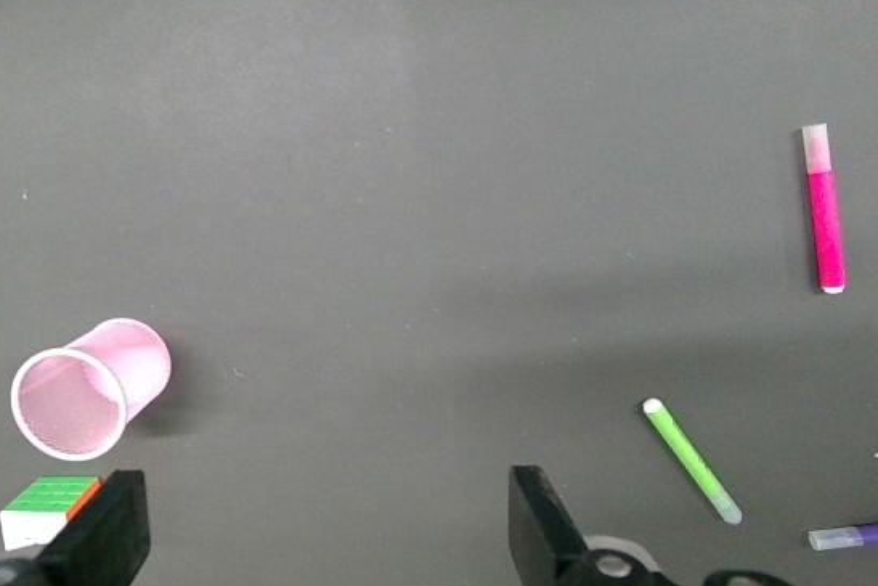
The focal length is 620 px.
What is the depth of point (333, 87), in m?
0.495
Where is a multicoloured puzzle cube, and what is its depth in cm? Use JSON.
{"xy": [40, 511], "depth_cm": 53.6}
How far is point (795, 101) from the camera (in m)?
0.467
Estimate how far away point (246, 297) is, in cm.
53.7
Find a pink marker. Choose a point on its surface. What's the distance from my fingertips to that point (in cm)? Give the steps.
Where the fingertips would meet: pixel (330, 508), depth ≈ 16.4 cm
Pink marker: pixel (816, 134), depth ≈ 46.6 cm
Forward = object depth - fingertip depth = 46.6 - 16.4 = 30.2 cm
Right of the fingertips ≈ 34.8 cm
Down from the fingertips ≈ -16.8 cm
Total distance = √(forward² + right² + down²) = √(30.2² + 34.8² + (-16.8)²) = 49.0 cm
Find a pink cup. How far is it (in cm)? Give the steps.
Position in the image: (77, 394)
Edge pixels: (71, 343), (117, 440)
Span in the image = √((117 - 71)² + (440 - 343)²) = 107 px
Actual span ≈ 8.1 cm
Distance from the camera = focal length × actual span / span in the image = 620 × 8.1 / 107 = 46.9 cm
